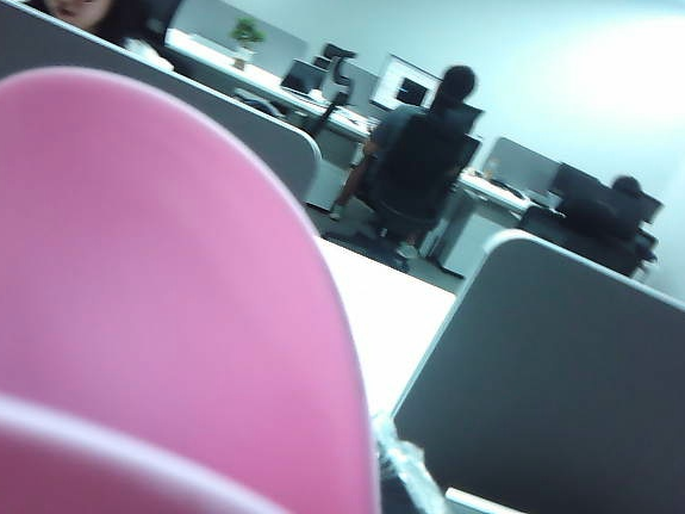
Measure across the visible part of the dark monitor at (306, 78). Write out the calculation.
Physical span ≈ 24.9 cm
Edge pixels: (288, 71), (320, 85)
Span in pixels = sqrt((320 - 288)^2 + (85 - 71)^2) = 35 px
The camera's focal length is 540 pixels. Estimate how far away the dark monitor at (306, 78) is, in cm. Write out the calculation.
Depth = focal length * physical span / span in pixels = 540 * 24.9 / 35 = 384.2 cm
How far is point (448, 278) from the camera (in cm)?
419.1
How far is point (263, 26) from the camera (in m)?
3.61
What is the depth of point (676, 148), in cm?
410.4
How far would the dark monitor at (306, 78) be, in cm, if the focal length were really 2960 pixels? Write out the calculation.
Depth = focal length * physical span / span in pixels = 2960 * 24.9 / 35 = 2105.8 cm
